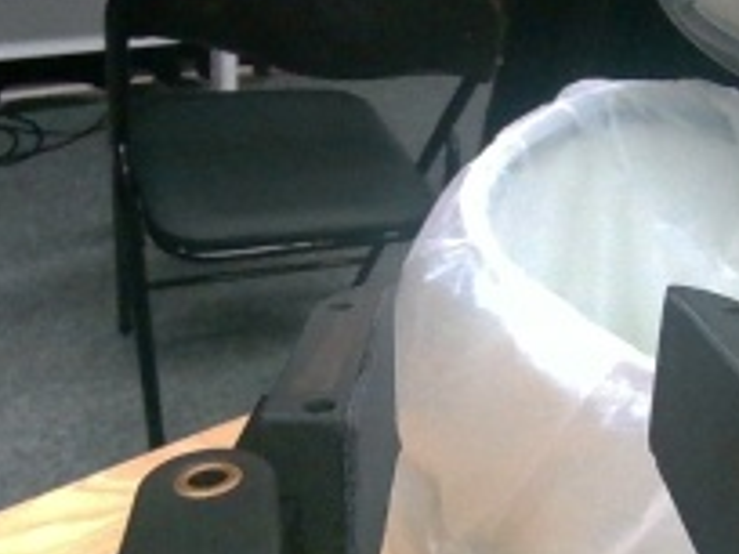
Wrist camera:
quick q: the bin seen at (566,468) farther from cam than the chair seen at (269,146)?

no

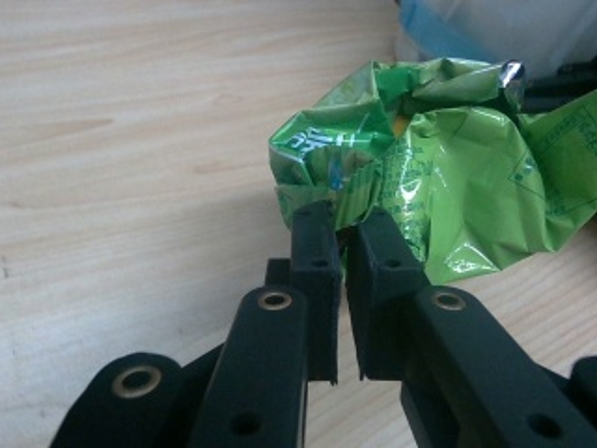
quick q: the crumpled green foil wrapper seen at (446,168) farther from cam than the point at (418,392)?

yes

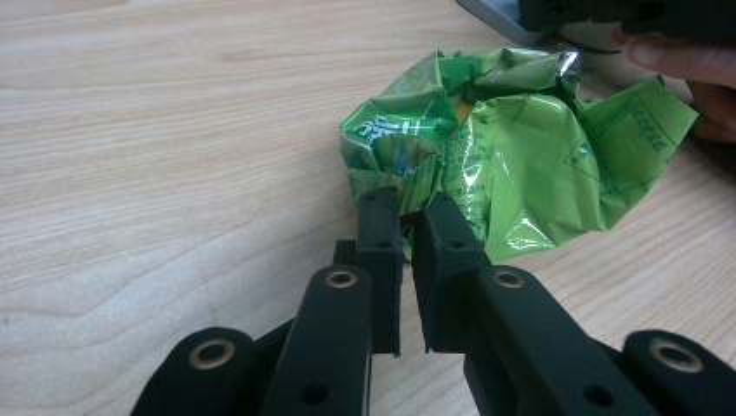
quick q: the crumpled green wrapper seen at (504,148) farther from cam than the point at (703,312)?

no

